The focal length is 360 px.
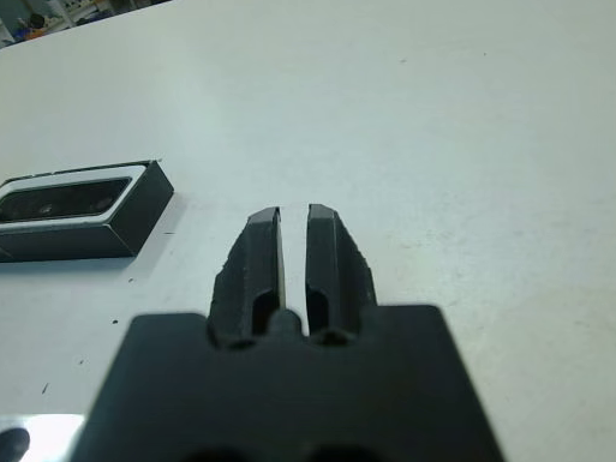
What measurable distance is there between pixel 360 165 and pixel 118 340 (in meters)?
0.13

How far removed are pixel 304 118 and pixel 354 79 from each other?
51 mm

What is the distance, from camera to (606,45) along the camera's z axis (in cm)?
20.4

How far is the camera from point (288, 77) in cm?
27.0

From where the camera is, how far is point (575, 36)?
0.22 metres

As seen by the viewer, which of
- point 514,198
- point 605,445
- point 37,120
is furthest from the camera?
point 37,120

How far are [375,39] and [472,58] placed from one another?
0.09m

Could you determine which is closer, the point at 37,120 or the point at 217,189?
the point at 217,189

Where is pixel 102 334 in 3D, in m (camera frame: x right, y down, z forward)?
(-0.083, 0.042, 0.140)

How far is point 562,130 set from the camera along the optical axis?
0.16 m

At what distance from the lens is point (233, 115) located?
24.5 cm

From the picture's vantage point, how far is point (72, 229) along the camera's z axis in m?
0.16

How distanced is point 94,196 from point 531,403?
194mm

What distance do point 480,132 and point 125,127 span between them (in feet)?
0.82

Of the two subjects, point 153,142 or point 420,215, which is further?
point 153,142

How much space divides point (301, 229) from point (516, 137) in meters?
0.11

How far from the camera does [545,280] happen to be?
0.12 meters

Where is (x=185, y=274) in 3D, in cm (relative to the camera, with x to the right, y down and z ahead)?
(-5.3, 1.9, 15.4)

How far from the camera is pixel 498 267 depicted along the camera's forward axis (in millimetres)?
125

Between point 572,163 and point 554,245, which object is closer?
point 554,245

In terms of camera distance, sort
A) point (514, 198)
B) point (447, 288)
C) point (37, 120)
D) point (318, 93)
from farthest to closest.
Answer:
point (37, 120), point (318, 93), point (514, 198), point (447, 288)

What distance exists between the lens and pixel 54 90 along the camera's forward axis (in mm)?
389

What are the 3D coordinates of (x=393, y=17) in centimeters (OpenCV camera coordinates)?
(7.2, -18.1, 30.4)
